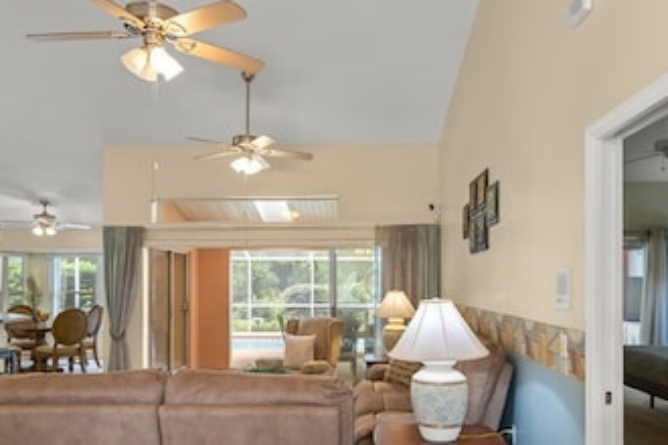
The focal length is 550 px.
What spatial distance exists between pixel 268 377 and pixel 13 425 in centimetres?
113

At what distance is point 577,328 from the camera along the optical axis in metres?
2.43

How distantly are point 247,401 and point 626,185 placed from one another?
6.45 meters

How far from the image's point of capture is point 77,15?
4446 mm

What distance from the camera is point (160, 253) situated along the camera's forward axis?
22.6ft

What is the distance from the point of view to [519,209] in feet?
10.9

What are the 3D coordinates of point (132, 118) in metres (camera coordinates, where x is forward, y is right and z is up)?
(6.05, -2.11, 1.06)

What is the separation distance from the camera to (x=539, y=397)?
294 centimetres

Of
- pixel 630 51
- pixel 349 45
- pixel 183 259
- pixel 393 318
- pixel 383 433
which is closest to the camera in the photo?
pixel 630 51

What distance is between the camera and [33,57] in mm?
4994

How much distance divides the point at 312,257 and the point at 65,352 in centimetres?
354

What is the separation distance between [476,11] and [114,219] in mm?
4511

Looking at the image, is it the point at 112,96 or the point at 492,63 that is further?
the point at 112,96

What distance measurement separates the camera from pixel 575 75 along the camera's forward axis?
256cm

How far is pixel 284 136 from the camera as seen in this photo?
6425 mm

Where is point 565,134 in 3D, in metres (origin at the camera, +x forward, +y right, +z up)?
(2.64, 1.10, 0.40)

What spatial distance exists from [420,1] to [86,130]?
393cm

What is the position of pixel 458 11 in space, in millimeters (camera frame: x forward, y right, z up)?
(4516, 986, 1634)

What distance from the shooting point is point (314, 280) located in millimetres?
7510

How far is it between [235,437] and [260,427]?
118 millimetres

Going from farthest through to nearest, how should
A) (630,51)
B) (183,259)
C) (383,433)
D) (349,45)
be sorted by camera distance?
(183,259), (349,45), (383,433), (630,51)

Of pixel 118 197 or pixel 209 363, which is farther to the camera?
pixel 209 363
